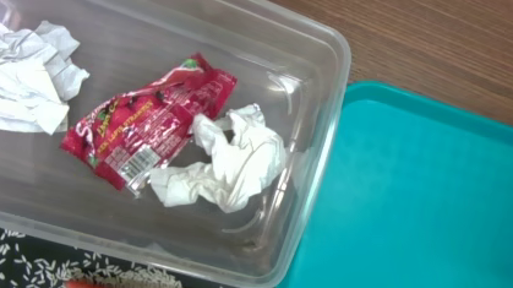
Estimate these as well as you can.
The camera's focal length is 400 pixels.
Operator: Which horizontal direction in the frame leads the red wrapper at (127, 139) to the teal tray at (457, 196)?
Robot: right
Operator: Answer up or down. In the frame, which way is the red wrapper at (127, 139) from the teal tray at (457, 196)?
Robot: up
